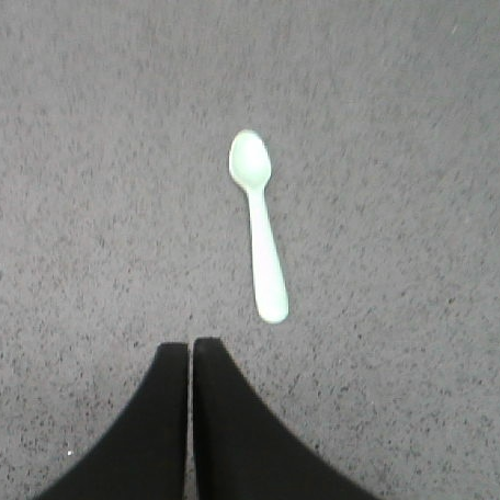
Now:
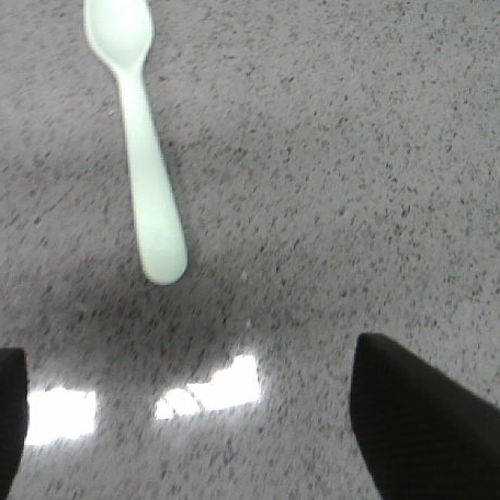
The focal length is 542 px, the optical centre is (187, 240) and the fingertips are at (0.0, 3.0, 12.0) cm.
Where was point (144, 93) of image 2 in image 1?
[264, 205]
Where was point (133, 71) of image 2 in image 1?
[258, 192]
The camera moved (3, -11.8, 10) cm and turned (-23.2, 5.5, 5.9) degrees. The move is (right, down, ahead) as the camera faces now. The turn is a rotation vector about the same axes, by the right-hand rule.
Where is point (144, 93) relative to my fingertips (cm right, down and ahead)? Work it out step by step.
Match in image 1: (264, 205)
Lens distortion: small
With the camera's turn undone = (264, 205) rotated by (23.2, -5.5, -5.9) degrees = (200, -39)
Shift in y = -39 - 93 = -132 px
Pixels from centre = -39 - 240 = -279 px
Depth = (focal length × move down - pixels from centre × move ahead) / shift = (542 × (-11.8) - (-279) × 10) / (-132) = (-6395.6 - (-2790)) / (-132) = -3605.6 / (-132) = 27.3 cm
Right of the camera = (x - centre x) × depth / focal length = (144 - 187) × 27.3 / 542 = -2.2 cm
Down from the camera = (y - centre y) × depth / focal length = (93 - 240) × 27.3 / 542 = -7.4 cm
From the fingertips = (right, down, depth) - fingertips = (-2.2, -7.4, 27.3) - (0.0, 3.0, 12.0) = (-2.2, -10.4, 15.3) cm
If I closed now, would that point be between the fingertips? no
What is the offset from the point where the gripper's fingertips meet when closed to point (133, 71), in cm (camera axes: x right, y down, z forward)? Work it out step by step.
Match in image 1: (258, 192)
Lens distortion: small
With the camera's turn undone = (258, 192) rotated by (23.2, -5.5, -5.9) degrees = (192, -55)
Shift in y = -55 - 71 = -126 px
Pixels from centre = -55 - 240 = -295 px
Depth = (focal length × move down - pixels from centre × move ahead) / shift = (542 × (-11.8) - (-295) × 10) / (-126) = (-6395.6 - (-2950)) / (-126) = -3445.6 / (-126) = 27.3 cm
Right of the camera = (x - centre x) × depth / focal length = (133 - 187) × 27.3 / 542 = -2.7 cm
Down from the camera = (y - centre y) × depth / focal length = (71 - 240) × 27.3 / 542 = -8.5 cm
From the fingertips = (right, down, depth) - fingertips = (-2.7, -8.5, 27.3) - (0.0, 3.0, 12.0) = (-2.7, -11.5, 15.3) cm
If I closed now, would that point be between the fingertips? no
